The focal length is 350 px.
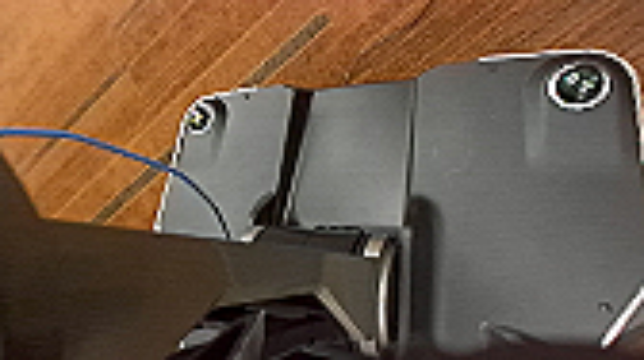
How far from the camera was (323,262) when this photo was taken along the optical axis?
0.852 feet

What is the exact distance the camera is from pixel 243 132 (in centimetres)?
55.6

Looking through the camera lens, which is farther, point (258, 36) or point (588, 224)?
point (258, 36)

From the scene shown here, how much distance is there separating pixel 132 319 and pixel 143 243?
30 millimetres

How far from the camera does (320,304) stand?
0.870 feet

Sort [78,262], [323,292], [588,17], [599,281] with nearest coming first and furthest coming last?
[78,262] → [323,292] → [599,281] → [588,17]

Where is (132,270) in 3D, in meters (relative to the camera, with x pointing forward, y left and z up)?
(0.138, 0.075, -0.036)

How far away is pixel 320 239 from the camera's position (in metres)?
0.351

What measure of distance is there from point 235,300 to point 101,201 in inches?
44.35

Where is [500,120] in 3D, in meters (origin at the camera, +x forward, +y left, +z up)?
(0.411, -0.212, 0.070)

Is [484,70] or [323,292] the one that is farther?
[484,70]

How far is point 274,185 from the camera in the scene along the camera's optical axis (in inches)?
19.79

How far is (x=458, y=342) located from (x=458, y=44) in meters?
0.591

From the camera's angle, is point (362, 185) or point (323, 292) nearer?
point (323, 292)

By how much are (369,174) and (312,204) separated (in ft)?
0.303

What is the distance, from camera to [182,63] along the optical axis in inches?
39.84

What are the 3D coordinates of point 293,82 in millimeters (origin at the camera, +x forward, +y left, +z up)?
(870, 70, 245)

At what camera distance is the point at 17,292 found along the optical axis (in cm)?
10.5

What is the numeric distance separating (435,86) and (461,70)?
3.8cm

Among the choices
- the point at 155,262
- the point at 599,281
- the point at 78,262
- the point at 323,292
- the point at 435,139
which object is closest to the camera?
the point at 78,262

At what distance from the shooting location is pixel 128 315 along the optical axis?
0.439ft

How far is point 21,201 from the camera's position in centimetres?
11.4

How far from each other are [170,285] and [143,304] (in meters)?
0.013
